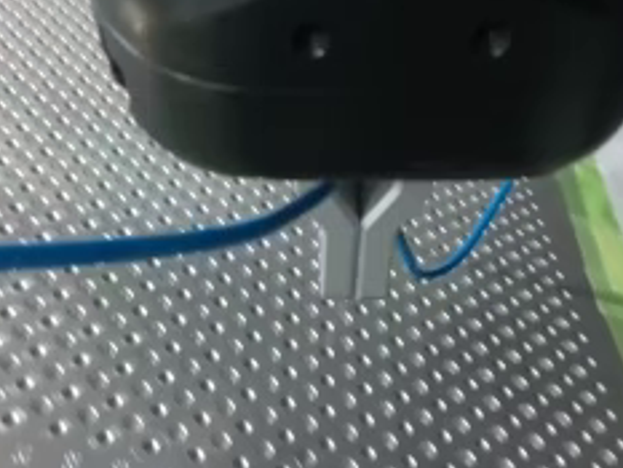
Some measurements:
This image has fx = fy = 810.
far object the spot at pixel x=20, y=378 vs the spot at pixel x=244, y=332	The spot at pixel x=244, y=332.
estimated depth of the spot at pixel x=621, y=458	16.8 in.
the spot at pixel x=525, y=196 minus the spot at pixel x=391, y=434 depth	8.9 in.
camera proximity the spot at pixel x=557, y=431 vs the spot at pixel x=57, y=156	The spot at pixel x=557, y=431.
line length the spot at pixel x=525, y=196 to the spot at pixel x=391, y=434	11.3 in.
true distance the spot at pixel x=57, y=156 to the spot at pixel x=244, y=332	6.9 in.
